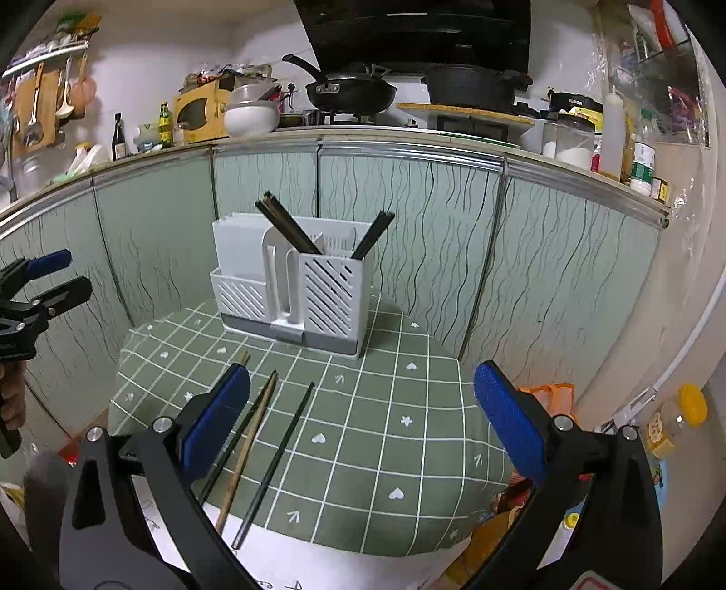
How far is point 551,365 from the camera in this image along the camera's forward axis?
2.010 feet

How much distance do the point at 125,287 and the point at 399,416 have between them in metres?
0.84

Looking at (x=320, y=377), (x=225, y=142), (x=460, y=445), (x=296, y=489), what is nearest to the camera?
(x=296, y=489)

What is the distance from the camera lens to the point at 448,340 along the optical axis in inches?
29.05

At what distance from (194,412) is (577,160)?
2.350ft

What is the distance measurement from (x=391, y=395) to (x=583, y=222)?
527 millimetres

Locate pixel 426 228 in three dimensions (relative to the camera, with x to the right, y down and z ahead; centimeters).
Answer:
(15.5, -14.2, 62.8)

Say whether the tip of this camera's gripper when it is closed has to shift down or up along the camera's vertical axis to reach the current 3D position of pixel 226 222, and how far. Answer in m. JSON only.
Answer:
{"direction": "up", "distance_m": 0.138}

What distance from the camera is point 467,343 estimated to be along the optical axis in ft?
2.29

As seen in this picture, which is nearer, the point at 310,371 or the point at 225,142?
the point at 310,371

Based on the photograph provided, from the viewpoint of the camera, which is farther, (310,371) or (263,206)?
(310,371)

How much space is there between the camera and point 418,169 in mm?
572

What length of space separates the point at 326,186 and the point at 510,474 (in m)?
0.73

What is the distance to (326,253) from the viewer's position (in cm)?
41.7

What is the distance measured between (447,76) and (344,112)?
0.38m

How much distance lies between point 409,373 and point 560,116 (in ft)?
2.15

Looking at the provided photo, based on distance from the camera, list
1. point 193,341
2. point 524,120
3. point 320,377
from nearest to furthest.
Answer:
point 320,377 < point 193,341 < point 524,120

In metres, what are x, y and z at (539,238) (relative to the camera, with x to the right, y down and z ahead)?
(0.387, -0.111, 0.504)

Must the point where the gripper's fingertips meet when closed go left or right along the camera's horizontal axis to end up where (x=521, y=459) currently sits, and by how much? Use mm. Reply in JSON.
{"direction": "right", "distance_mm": 50}

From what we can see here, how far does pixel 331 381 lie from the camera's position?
1.213 ft

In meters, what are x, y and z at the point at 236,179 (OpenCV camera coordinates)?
(-0.407, -0.363, 0.803)

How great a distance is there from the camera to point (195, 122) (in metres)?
0.94

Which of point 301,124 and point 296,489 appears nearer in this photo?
point 296,489

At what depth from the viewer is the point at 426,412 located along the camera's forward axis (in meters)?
0.33

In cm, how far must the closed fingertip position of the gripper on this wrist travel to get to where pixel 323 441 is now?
21.6

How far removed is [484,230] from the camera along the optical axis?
0.57m

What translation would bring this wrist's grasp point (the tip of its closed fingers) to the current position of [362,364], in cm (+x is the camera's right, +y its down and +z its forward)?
(0.3, 7.4, 27.7)
